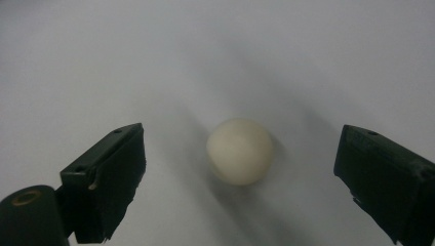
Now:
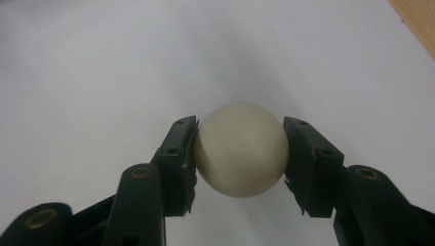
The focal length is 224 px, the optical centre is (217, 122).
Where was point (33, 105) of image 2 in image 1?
[10, 96]
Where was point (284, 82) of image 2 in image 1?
[279, 29]
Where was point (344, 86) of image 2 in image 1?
[354, 21]
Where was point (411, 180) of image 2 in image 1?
out of view
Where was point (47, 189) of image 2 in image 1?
[21, 181]
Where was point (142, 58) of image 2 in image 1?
[118, 34]
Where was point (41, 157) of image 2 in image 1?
[16, 147]
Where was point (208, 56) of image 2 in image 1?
[188, 19]
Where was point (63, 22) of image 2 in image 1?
[40, 15]
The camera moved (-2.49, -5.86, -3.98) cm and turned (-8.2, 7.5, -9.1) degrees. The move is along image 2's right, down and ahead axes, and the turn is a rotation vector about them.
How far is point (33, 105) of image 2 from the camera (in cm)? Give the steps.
In image 1: (10, 96)
Lens distortion: small
Without the rotation = (10, 96) rotated by (8.2, -7.5, 9.1) degrees = (-52, 14)
Parallax in y = 14 - 105 = -91 px
Pixels from centre = 14 - 122 = -108 px
Depth = (focal length * move down - pixels from centre * move ahead) / parallax = (224 * (-5.86) - (-108) * (-3.98)) / (-91) = (-1312.64 - 429.84) / (-91) = -1742.48 / (-91) = 19.1 cm
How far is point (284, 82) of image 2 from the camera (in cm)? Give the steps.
In image 1: (279, 29)
Lens distortion: small
Without the rotation = (279, 29) rotated by (8.2, -7.5, 9.1) degrees = (268, 2)
Parallax in y = 2 - 82 = -80 px
Pixels from centre = 2 - 122 = -120 px
Depth = (focal length * move down - pixels from centre * move ahead) / parallax = (224 * (-5.86) - (-120) * (-3.98)) / (-80) = (-1312.64 - 477.6) / (-80) = -1790.24 / (-80) = 22.4 cm
